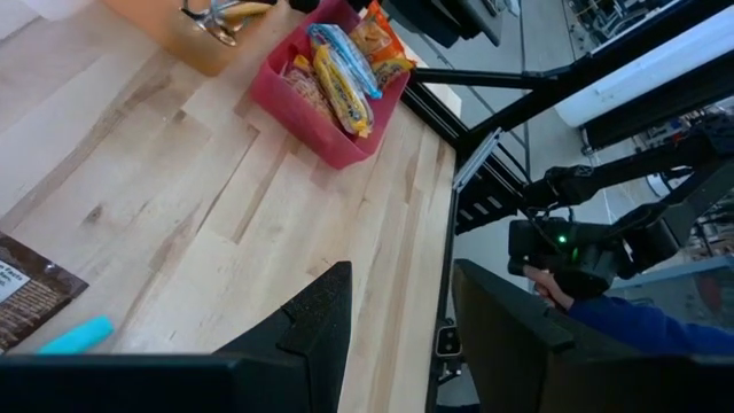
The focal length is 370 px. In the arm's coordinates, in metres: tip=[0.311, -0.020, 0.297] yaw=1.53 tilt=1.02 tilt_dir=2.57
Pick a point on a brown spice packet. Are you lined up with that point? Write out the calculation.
Brown spice packet: pixel (39, 287)
Spot straight below the gripper: (157, 360)
Error right in the image ≈ -0.097 m
Error up in the image ≈ 0.047 m
Image right, in the arm's axes = (cos(yaw), sin(yaw)) = (cos(1.53), sin(1.53)) = (0.041, 0.999)
Image up, in the arm's axes = (-sin(yaw), cos(yaw)) = (-0.999, 0.041)
Move = error right * image right + error up * image up = -0.097 * (0.041, 0.999) + 0.047 * (-0.999, 0.041) = (-0.051, -0.095) m
New position = tip + move = (0.311, -0.020) + (-0.051, -0.095) = (0.260, -0.115) m
Length of the move = sqrt((-0.051)^2 + (-0.095)^2) = 0.108 m
Lined up (within 0.02 m)? 0.108 >= 0.02, so no
